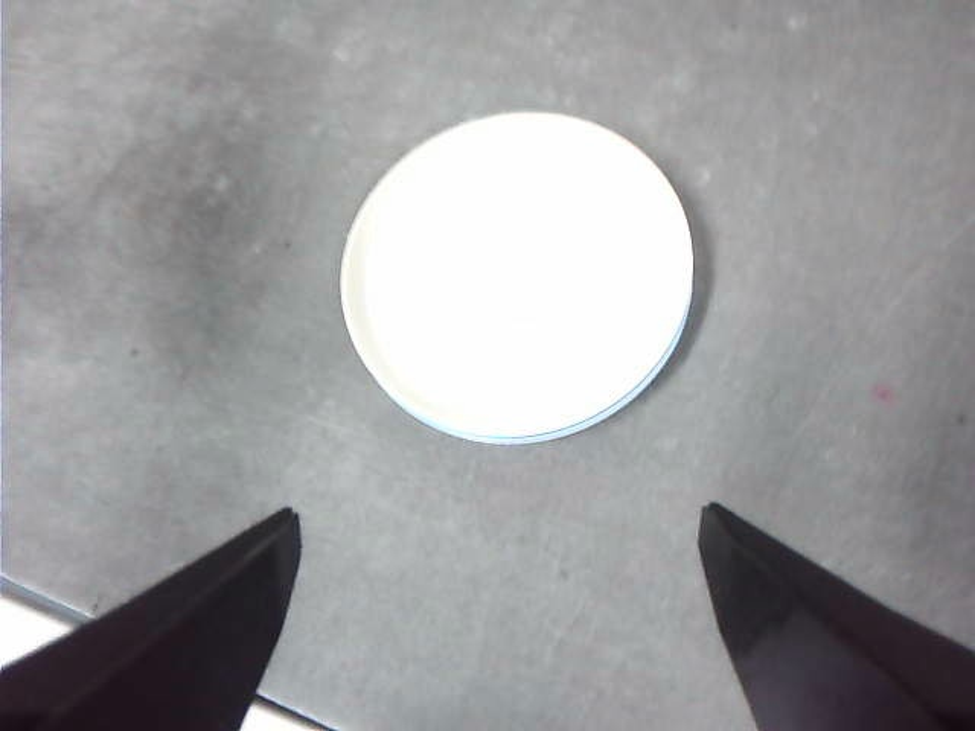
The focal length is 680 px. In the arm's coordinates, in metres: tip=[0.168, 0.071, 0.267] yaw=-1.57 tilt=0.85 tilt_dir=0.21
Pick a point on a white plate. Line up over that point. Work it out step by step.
White plate: pixel (520, 259)
Spot straight below the gripper: (611, 638)
Offset right in the image ≈ -0.041 m
Offset up in the image ≈ 0.220 m
Image right, in the arm's axes = (cos(yaw), sin(yaw)) = (cos(-1.57), sin(-1.57)) = (0.001, -1.000)
Image up, in the arm's axes = (-sin(yaw), cos(yaw)) = (1.000, 0.001)
Move = offset right × image right + offset up × image up = -0.041 × (0.001, -1.000) + 0.220 × (1.000, 0.001) = (0.220, 0.041) m
Goal = tip + move = (0.168, 0.071) + (0.220, 0.041) = (0.388, 0.112) m
Distance to move = √(0.220² + 0.041²) = 0.224 m
Already lined up (within 0.02 m)? 0.224 ≥ 0.02, so no
